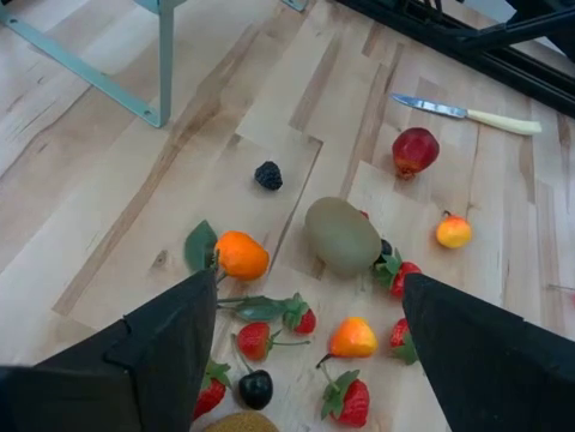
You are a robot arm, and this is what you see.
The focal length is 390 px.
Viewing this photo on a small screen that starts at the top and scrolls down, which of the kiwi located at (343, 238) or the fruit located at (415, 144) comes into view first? The fruit
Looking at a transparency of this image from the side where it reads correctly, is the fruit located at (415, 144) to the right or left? Right
